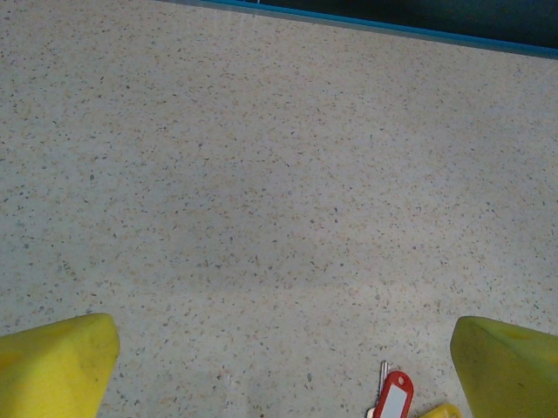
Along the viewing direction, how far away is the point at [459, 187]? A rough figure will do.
It's about 35 cm away.

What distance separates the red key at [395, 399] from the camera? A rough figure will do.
25 cm or so.

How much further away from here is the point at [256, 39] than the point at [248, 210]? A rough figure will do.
Roughly 10 cm.

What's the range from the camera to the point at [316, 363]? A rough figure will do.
The depth is 25 cm.

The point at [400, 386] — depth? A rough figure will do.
The depth is 25 cm.

